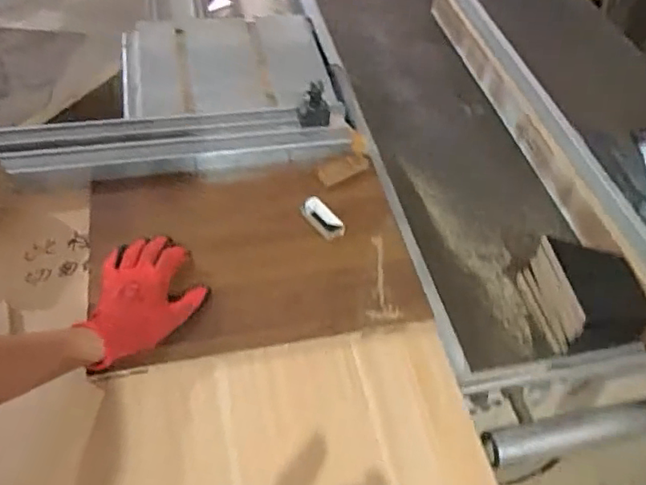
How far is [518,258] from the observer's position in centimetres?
85.6

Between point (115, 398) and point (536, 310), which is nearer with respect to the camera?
point (115, 398)

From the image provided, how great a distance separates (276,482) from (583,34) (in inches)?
55.74

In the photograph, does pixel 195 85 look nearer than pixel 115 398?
No

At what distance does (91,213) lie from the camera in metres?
0.819

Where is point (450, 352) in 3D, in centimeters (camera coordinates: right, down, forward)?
(16.6, 14.3, 74.7)

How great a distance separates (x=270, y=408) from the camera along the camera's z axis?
0.674m

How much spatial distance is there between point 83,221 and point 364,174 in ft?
1.413

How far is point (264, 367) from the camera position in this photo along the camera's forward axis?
2.283 feet

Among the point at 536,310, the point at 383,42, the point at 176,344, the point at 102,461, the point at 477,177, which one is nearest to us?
the point at 102,461

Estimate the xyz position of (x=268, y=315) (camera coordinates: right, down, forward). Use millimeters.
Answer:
(-69, 92, 731)

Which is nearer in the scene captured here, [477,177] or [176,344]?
[176,344]

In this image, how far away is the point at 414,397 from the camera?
69.3 centimetres

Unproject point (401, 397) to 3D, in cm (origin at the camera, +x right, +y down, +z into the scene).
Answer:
(9.5, 18.7, 69.2)

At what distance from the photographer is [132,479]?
0.606m

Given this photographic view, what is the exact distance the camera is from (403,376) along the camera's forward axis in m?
0.704

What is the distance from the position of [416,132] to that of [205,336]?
60.0 centimetres

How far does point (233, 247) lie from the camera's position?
2.641ft

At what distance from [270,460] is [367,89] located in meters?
0.755

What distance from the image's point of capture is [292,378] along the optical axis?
69.2cm

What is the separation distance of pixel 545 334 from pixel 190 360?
46.1 cm

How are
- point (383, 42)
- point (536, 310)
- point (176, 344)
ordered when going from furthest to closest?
point (383, 42), point (536, 310), point (176, 344)

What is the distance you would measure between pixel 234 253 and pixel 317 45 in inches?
23.29
